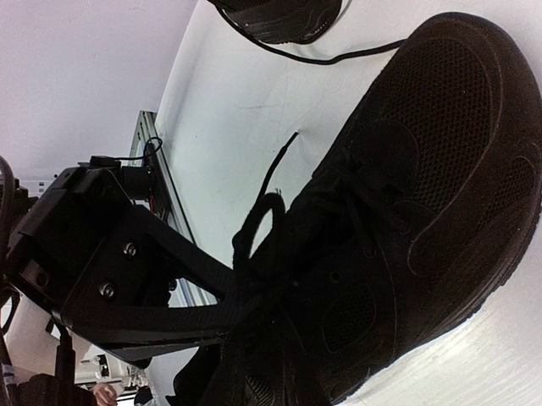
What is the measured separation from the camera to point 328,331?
10.3 centimetres

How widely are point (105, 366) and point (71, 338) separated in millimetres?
995

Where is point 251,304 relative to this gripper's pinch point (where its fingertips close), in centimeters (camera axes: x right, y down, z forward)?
(-0.7, -1.4, 0.9)

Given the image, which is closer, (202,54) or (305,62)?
(305,62)

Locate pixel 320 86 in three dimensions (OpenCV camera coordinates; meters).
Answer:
(0.044, -0.093, 0.216)

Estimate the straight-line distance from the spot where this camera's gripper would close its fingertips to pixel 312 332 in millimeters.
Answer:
18

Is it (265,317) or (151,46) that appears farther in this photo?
(151,46)

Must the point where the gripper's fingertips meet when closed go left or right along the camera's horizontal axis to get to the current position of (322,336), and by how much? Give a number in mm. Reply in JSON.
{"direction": "right", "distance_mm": 20}

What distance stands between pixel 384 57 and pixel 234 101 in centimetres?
19.5

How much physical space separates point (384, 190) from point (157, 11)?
0.571 m

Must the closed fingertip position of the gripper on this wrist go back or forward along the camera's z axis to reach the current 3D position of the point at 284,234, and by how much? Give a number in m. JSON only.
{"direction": "forward", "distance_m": 0.029}

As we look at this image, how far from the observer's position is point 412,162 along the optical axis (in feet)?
0.298

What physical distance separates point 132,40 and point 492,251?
624 mm

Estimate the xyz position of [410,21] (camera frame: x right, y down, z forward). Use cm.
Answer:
(9.5, -11.9, 14.9)

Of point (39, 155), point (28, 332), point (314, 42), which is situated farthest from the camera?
point (39, 155)

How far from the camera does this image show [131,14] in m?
0.438

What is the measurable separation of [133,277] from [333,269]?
8.5cm

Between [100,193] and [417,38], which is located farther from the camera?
[100,193]

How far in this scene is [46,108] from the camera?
1.586ft

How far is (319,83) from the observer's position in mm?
217

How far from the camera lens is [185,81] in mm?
461

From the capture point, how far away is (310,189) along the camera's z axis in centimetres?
12.5

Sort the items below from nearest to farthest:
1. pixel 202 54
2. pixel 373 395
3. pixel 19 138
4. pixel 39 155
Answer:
1. pixel 373 395
2. pixel 202 54
3. pixel 19 138
4. pixel 39 155

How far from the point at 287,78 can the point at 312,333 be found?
21.9cm

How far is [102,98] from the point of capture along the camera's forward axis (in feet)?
1.753

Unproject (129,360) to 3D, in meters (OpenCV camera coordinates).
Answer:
(-0.069, 0.081, 0.124)

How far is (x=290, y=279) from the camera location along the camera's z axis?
0.109 meters
